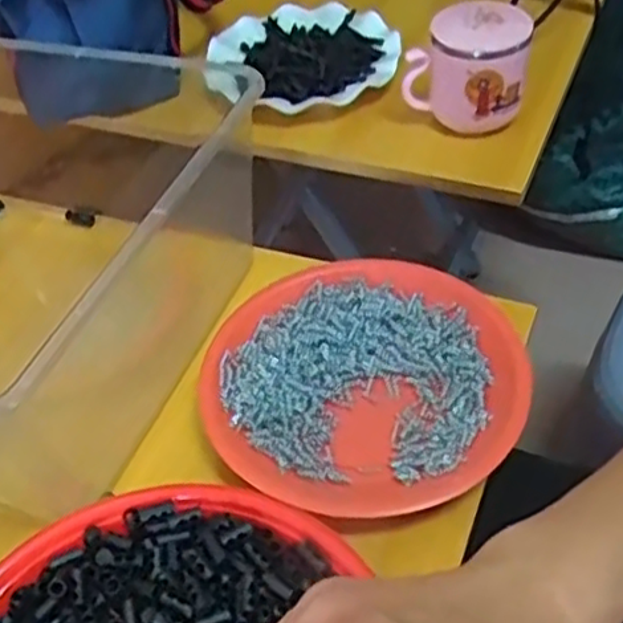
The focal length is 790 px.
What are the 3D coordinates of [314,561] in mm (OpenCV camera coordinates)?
(2, 128, 401)

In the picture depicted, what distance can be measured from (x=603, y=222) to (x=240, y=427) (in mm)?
933

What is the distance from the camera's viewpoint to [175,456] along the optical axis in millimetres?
491

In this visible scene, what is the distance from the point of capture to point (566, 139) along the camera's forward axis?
3.618 ft

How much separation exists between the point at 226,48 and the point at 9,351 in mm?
388

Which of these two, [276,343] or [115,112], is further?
[115,112]

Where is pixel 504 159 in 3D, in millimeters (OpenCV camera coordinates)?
(175, -138, 725)

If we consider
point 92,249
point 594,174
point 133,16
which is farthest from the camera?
point 594,174

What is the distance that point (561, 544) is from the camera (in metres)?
0.289

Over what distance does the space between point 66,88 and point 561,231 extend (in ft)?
2.730

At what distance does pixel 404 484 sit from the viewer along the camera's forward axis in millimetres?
447

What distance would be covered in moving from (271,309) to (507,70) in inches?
11.29

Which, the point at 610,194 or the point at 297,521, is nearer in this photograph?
the point at 297,521

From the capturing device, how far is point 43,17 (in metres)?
0.671

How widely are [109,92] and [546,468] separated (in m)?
0.498

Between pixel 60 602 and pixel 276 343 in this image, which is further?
pixel 276 343

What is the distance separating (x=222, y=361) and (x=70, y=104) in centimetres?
37.6

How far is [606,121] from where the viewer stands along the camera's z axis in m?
1.103

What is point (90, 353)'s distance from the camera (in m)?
0.536

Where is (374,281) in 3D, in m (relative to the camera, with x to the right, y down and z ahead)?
(0.044, -0.021, 0.551)

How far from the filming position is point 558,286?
140.4 centimetres

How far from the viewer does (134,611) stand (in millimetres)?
394

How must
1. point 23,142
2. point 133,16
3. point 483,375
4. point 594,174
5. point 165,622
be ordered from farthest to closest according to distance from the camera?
point 594,174, point 23,142, point 133,16, point 483,375, point 165,622
